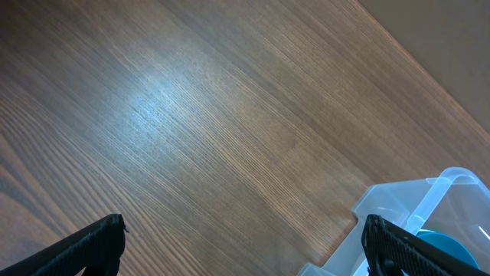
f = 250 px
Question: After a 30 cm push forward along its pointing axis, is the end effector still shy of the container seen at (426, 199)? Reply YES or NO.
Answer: NO.

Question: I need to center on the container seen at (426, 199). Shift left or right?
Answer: Right.

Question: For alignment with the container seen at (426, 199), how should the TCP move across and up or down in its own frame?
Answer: 19.1 cm to the right / 10.0 cm down.

